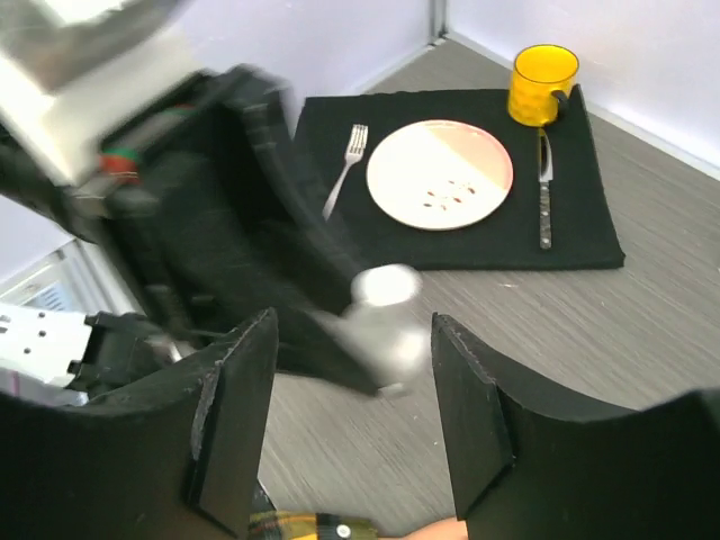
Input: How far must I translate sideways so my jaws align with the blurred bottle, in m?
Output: Right: 0.013 metres
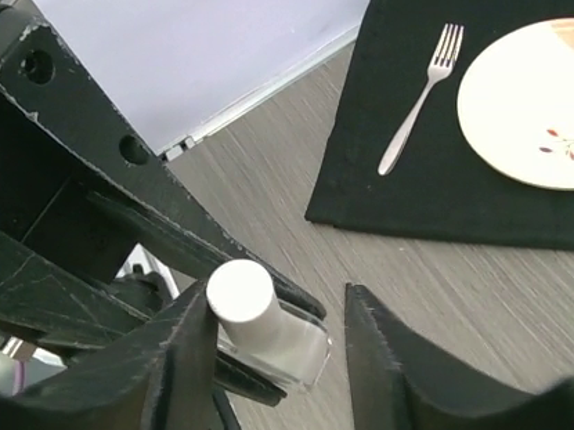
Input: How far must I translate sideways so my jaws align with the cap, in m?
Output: Left: 0.009 metres
